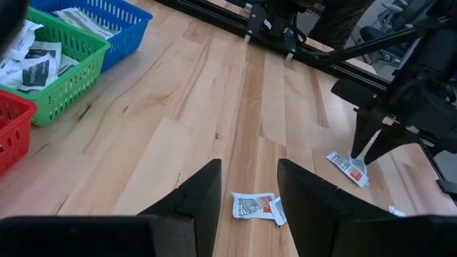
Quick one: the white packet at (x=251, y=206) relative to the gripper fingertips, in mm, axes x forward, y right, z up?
(142, 13, -64)
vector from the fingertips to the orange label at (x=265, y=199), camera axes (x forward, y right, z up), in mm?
(155, 31, -60)
